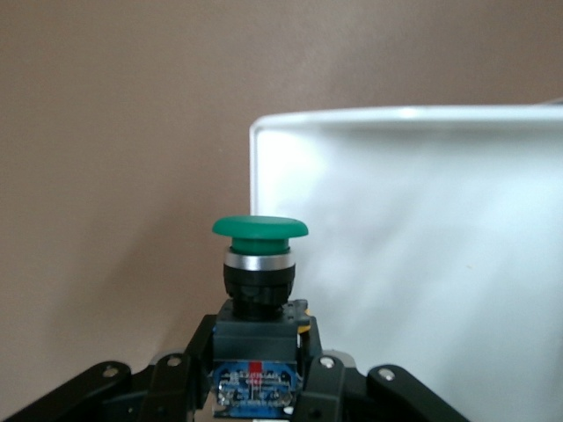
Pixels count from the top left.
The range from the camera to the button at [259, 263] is 12.9cm.
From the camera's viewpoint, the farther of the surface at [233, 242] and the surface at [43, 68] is the surface at [43, 68].
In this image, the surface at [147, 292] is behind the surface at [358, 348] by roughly 7.1cm.
